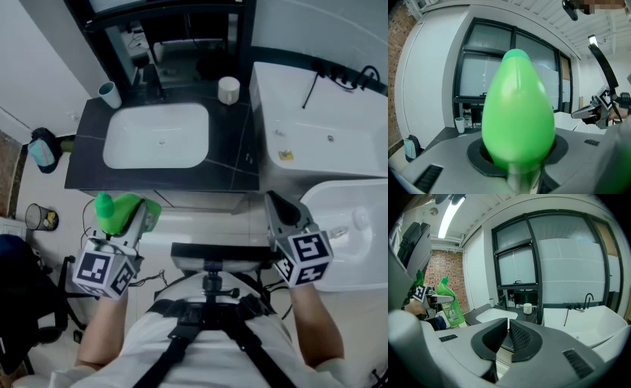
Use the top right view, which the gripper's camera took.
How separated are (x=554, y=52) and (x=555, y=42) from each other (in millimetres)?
367

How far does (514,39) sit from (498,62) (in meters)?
0.635

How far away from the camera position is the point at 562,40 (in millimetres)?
1174

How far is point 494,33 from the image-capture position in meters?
1.040

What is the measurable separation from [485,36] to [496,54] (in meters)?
0.525

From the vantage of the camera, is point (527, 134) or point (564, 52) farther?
point (564, 52)

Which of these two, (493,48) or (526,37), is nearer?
(493,48)

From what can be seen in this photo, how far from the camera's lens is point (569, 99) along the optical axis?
2.014 meters

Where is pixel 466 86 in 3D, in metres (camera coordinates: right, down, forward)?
(-0.693, -0.156, 0.994)

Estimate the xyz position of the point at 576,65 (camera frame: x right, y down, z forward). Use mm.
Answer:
(2586, -1173, 1678)

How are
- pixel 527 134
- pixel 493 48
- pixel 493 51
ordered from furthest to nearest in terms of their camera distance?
pixel 493 48 → pixel 493 51 → pixel 527 134

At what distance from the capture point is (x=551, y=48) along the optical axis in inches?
61.19

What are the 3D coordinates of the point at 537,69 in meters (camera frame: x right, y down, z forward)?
(0.643, -0.659, 1.398)

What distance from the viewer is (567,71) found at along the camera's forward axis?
1.852 meters

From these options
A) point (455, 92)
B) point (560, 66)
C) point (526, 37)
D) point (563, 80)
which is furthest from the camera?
point (563, 80)

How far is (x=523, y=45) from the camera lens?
4.157ft

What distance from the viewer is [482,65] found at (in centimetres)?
103.3

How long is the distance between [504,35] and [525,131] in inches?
68.43

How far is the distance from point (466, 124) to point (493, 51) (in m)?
1.562

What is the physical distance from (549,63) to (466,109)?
2402mm

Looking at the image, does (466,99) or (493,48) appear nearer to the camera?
(466,99)

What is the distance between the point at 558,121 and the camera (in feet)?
3.681

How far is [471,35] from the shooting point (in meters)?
0.913
